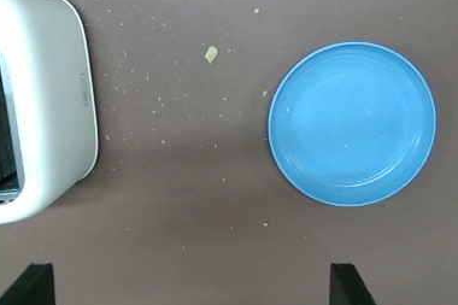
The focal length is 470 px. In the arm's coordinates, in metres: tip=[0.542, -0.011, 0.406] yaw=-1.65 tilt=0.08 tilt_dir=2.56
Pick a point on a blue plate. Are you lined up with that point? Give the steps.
Blue plate: at (352, 124)
Going straight down, the gripper lands at: (228, 93)
Error right in the picture ~ 0.151 m
Error up in the picture ~ -0.040 m
Picture right, in the arm's axes = (cos(yaw), sin(yaw)) = (cos(-1.65), sin(-1.65)) = (-0.079, -0.997)
Picture up, in the arm's axes = (-sin(yaw), cos(yaw)) = (0.997, -0.079)
Move = error right * picture right + error up * picture up = 0.151 * (-0.079, -0.997) + (-0.040) * (0.997, -0.079) = (-0.052, -0.147) m
Target = tip + move = (0.542, -0.011) + (-0.052, -0.147) = (0.490, -0.158) m
Length of the move = sqrt((-0.052)**2 + (-0.147)**2) = 0.156 m
Lined up (within 0.02 m)? 0.156 >= 0.02, so no
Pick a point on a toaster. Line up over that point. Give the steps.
Toaster: at (15, 46)
Going straight down, the gripper lands at: (228, 93)
Error right in the picture ~ -0.182 m
Error up in the picture ~ 0.070 m
Picture right, in the arm's axes = (cos(yaw), sin(yaw)) = (cos(-1.65), sin(-1.65)) = (-0.079, -0.997)
Picture up, in the arm's axes = (-sin(yaw), cos(yaw)) = (0.997, -0.079)
Move = error right * picture right + error up * picture up = -0.182 * (-0.079, -0.997) + 0.070 * (0.997, -0.079) = (0.084, 0.176) m
Target = tip + move = (0.542, -0.011) + (0.084, 0.176) = (0.626, 0.165) m
Length of the move = sqrt(0.084**2 + 0.176**2) = 0.195 m
Lined up before the move (within 0.02 m)? 0.195 >= 0.02, so no
